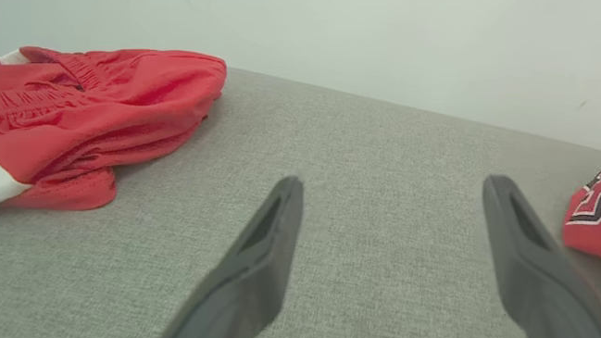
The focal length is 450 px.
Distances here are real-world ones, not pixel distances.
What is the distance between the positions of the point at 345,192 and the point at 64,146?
16.9cm

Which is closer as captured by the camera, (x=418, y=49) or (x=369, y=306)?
(x=369, y=306)

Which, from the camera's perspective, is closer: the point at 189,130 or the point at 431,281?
the point at 431,281

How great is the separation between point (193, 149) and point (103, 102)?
67 millimetres

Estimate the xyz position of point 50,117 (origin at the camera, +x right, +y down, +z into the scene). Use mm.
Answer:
(-151, -32, 306)

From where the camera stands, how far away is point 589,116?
59.9 cm

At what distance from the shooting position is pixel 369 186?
1.061 feet

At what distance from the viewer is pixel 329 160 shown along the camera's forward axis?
0.349 meters

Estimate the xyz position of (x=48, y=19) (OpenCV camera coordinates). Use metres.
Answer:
(-0.373, -0.224, 0.749)

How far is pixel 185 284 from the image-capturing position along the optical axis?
0.814 feet

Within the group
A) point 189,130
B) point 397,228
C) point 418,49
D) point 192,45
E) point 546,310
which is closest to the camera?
point 546,310

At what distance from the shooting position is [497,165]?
368mm

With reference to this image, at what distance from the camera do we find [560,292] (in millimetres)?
69

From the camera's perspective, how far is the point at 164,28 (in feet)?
2.322

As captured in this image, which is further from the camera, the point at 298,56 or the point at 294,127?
the point at 298,56

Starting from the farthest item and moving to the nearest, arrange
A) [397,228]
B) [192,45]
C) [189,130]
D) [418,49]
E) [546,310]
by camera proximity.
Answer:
1. [192,45]
2. [418,49]
3. [189,130]
4. [397,228]
5. [546,310]

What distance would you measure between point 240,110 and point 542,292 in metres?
0.363

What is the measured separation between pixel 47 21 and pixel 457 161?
2.207 ft

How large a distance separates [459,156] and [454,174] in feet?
0.112

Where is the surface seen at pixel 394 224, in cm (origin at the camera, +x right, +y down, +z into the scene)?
(6.1, 3.7, 28.9)

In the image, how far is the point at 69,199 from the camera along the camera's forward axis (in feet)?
0.937

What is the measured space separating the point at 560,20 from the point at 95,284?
60.4 cm

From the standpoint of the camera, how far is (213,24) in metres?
0.685
